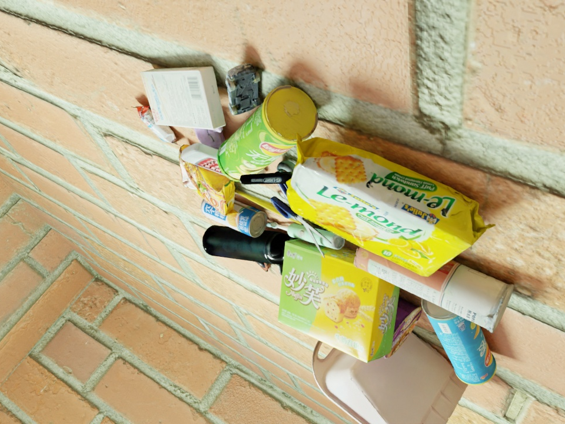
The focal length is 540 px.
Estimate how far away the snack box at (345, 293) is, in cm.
93.1
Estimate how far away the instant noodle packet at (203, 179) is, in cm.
99.4
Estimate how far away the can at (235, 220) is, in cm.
106.2
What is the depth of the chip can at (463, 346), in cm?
86.9
